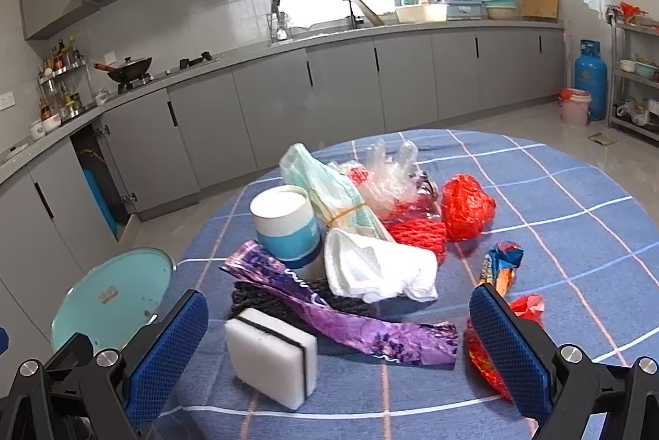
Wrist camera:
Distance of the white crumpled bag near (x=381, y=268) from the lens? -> Approximately 0.228 m.
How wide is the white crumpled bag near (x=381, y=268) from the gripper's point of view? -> Maybe 0.046 m.
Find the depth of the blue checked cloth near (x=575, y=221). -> About 0.294 m from the camera.
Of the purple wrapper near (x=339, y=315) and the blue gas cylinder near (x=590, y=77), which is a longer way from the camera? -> It would be the blue gas cylinder.
